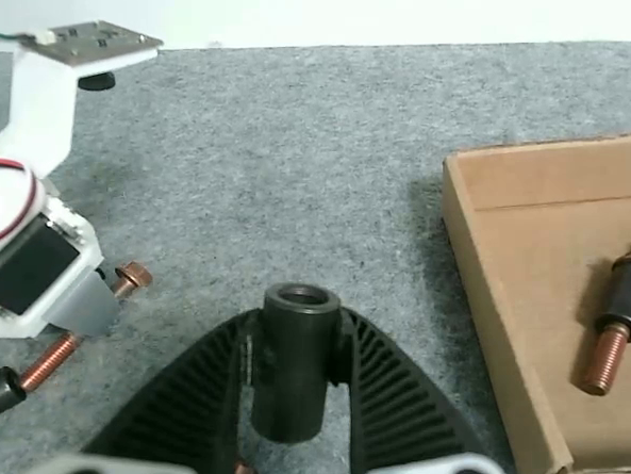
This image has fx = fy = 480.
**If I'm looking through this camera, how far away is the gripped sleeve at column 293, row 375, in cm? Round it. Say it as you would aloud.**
Twelve centimetres.

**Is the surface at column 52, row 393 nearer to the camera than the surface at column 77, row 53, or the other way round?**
The surface at column 77, row 53.

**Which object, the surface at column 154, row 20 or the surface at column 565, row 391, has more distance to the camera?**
The surface at column 154, row 20.

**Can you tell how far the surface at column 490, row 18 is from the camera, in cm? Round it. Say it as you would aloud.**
Thirty-nine centimetres.

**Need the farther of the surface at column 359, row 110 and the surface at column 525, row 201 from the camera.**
The surface at column 359, row 110.

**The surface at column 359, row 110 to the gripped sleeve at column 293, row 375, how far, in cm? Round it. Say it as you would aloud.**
Twenty-six centimetres.

